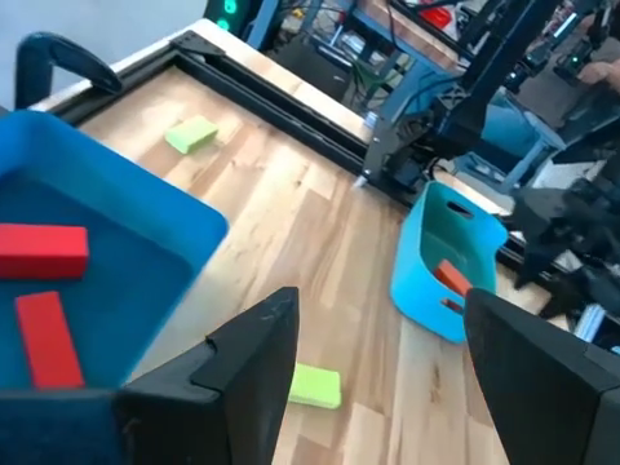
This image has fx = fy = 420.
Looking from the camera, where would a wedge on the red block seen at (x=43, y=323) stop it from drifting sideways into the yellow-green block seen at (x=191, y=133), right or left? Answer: Right
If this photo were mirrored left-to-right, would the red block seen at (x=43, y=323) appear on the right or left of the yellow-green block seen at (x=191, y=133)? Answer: Right
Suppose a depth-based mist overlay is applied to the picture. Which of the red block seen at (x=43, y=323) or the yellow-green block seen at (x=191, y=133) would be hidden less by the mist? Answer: The red block
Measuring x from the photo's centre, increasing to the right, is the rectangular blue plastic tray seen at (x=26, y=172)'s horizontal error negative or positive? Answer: Negative
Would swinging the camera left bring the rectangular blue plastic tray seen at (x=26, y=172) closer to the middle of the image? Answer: Yes
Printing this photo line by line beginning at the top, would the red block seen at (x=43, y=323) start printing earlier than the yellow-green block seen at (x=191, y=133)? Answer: No
